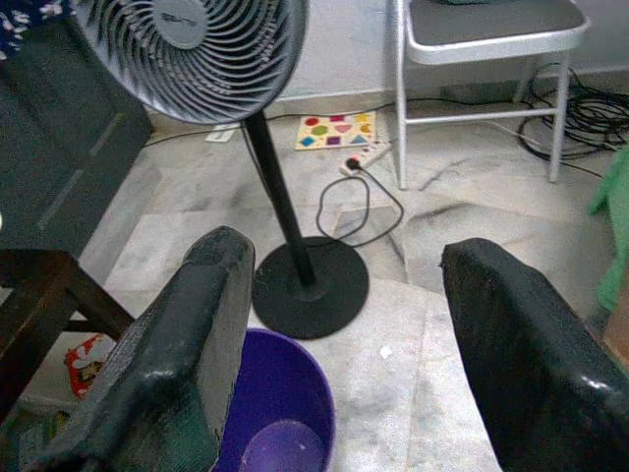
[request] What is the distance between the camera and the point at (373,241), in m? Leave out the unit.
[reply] 1.04
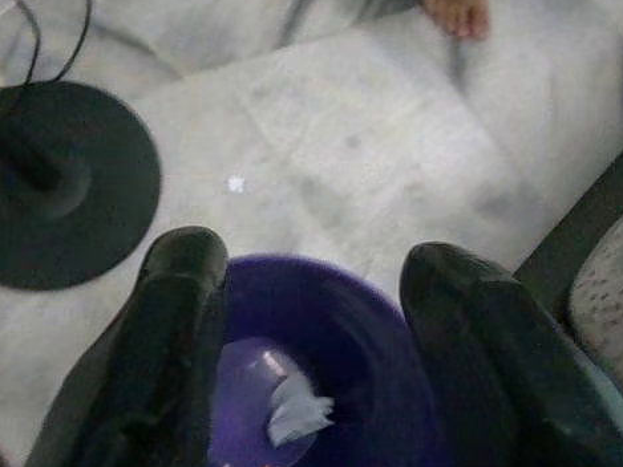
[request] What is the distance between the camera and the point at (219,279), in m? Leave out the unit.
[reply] 0.09
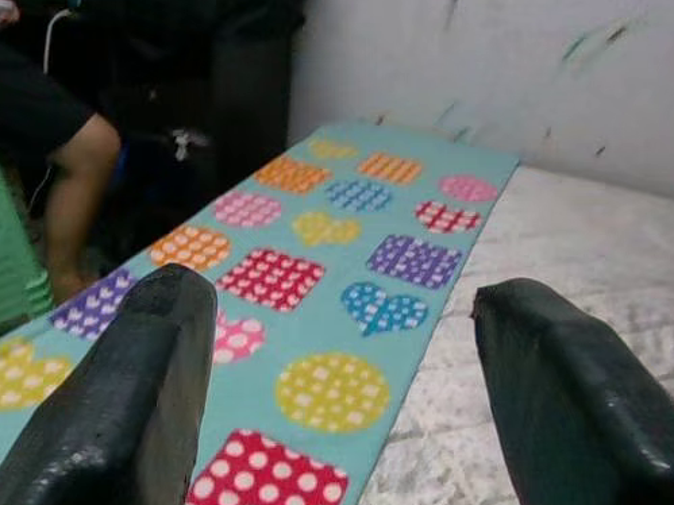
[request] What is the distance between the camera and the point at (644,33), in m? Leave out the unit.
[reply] 1.20
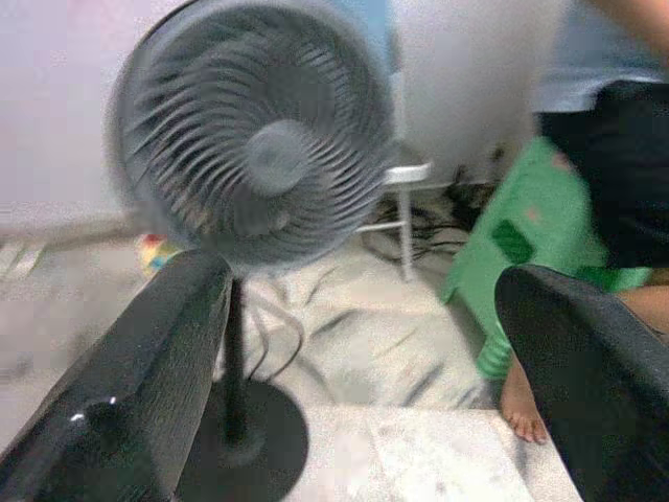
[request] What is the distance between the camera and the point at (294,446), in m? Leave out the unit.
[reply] 0.84
